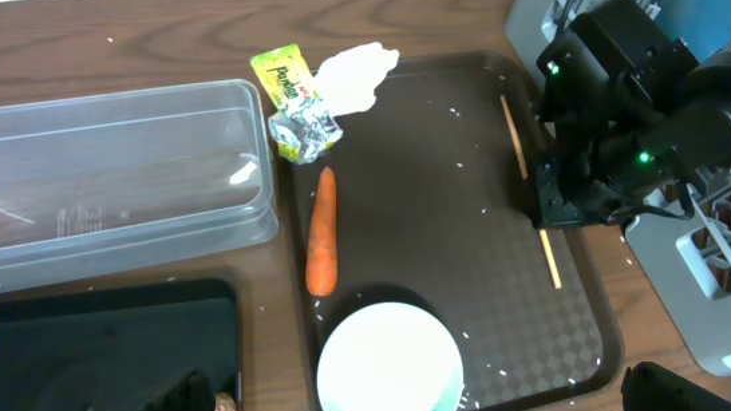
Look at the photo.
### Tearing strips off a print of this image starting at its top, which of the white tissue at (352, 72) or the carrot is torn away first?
The white tissue.

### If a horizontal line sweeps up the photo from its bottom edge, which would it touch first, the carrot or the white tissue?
The carrot.

